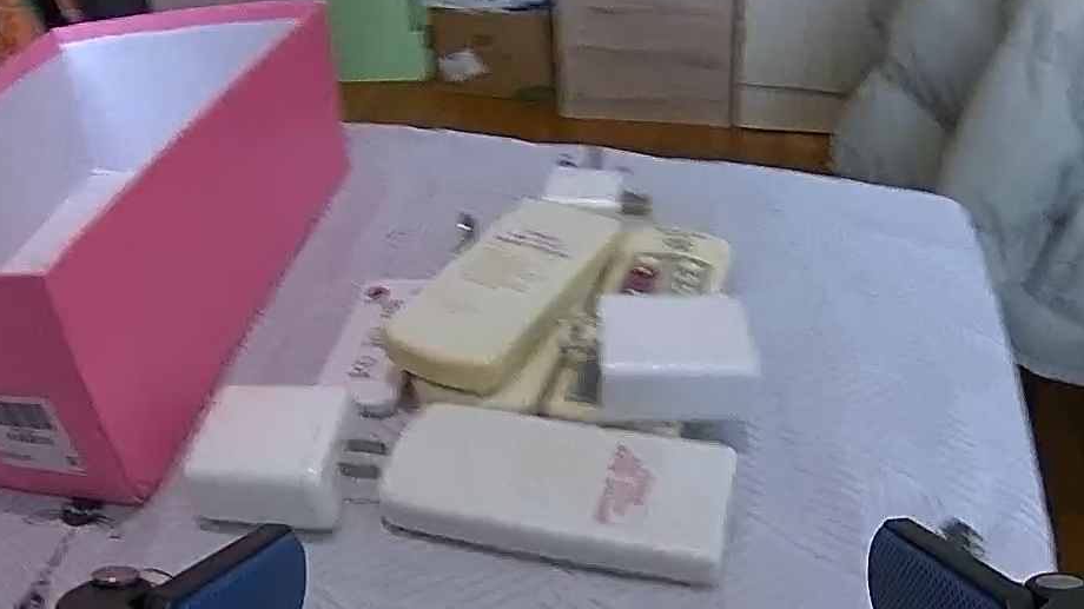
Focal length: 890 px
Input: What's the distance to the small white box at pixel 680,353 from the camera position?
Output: The camera is 31.4 cm from the small white box at pixel 680,353.
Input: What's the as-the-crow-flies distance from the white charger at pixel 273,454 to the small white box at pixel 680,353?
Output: The distance is about 14.8 cm.
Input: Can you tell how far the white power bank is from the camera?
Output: About 29.8 cm.
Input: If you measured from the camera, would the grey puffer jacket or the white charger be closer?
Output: The white charger is closer to the camera.
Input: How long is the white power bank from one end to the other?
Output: Roughly 12.2 cm at its longest.
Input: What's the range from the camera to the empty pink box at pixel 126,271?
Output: It's about 28.6 cm away.
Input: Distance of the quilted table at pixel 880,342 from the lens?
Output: 38.8 cm.
